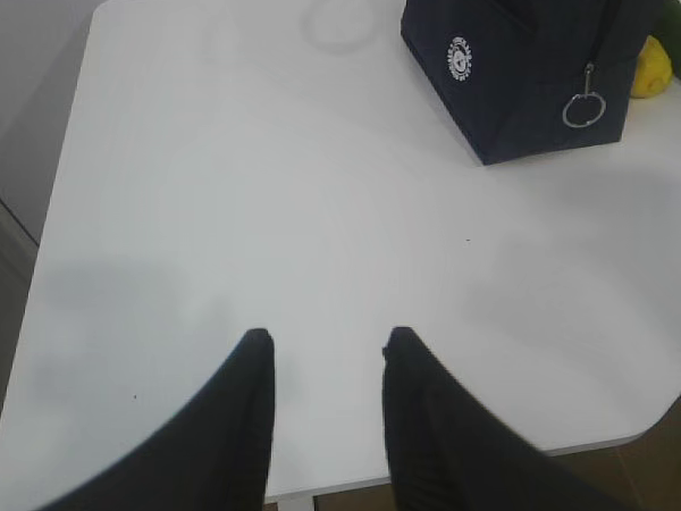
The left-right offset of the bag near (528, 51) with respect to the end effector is 12.5 cm to the right.
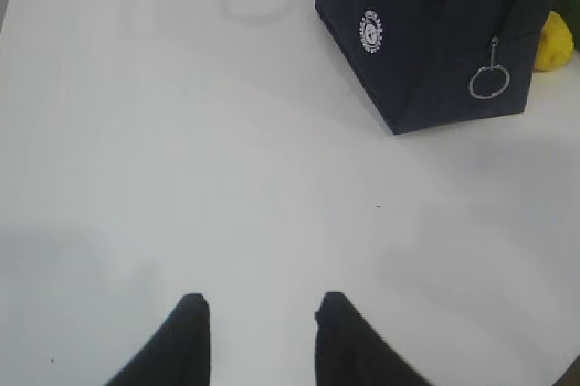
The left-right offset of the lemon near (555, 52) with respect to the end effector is 23.2 cm to the right.
